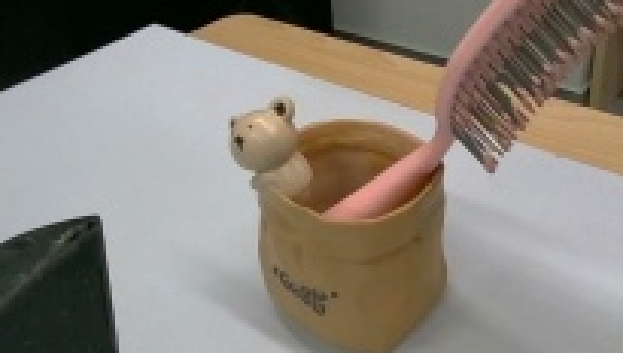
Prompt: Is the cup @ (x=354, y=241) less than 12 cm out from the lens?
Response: no

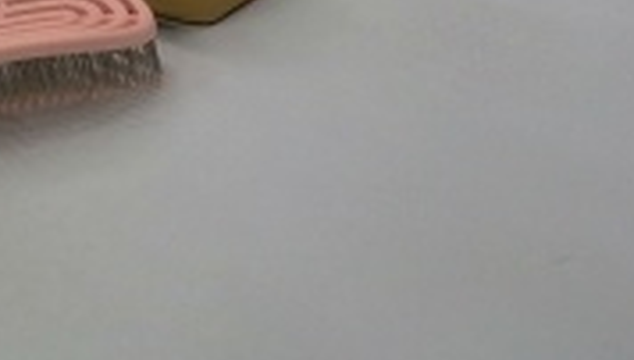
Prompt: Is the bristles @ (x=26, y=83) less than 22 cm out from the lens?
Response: no

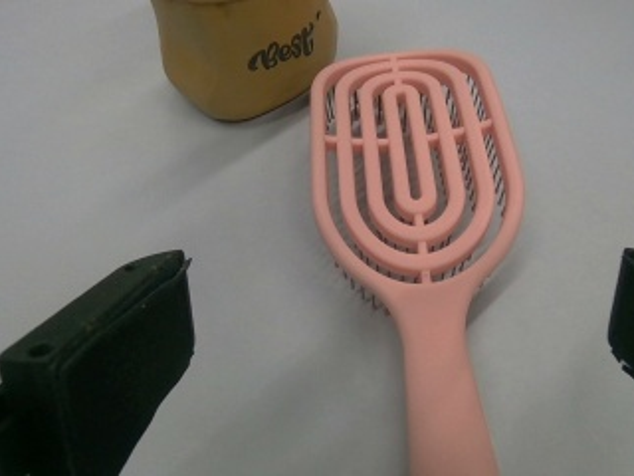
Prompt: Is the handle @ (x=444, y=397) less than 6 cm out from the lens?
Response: no

